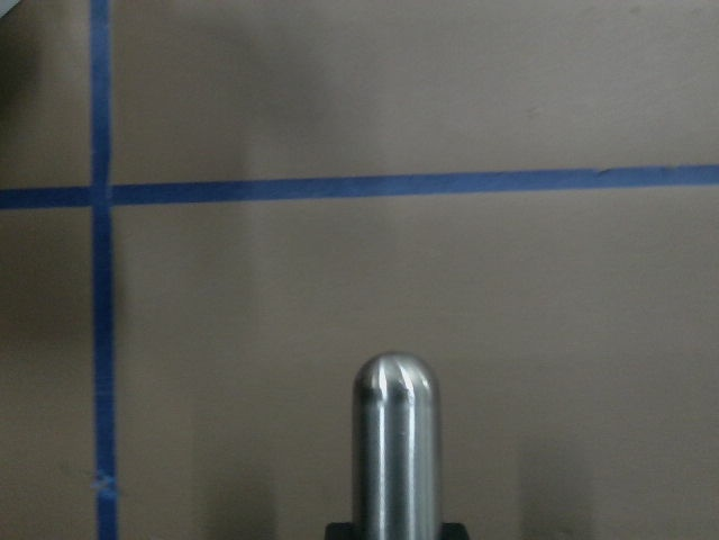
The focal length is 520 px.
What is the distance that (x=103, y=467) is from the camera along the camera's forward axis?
23.9cm

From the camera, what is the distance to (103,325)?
0.243 meters

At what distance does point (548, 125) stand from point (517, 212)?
43mm

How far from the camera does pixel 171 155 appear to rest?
247mm

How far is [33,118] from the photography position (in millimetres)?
251

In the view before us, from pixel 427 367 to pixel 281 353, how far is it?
0.066 m

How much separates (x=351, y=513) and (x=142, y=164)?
18.8 cm

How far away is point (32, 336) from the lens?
24.4 centimetres

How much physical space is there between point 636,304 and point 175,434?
21.7 cm

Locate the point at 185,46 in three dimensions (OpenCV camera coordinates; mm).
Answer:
(-84, -109, 251)

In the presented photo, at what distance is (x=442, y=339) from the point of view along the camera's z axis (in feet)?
0.781

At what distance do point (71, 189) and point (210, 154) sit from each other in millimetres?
69

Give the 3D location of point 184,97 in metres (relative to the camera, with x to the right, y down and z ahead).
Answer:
(-0.084, -0.084, 0.249)

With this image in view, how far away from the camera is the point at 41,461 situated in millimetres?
240

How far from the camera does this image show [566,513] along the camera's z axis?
231mm

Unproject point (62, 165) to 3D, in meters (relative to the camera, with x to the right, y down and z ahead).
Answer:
(-0.142, -0.051, 0.249)

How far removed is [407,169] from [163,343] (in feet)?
0.455

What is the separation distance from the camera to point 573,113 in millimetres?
243
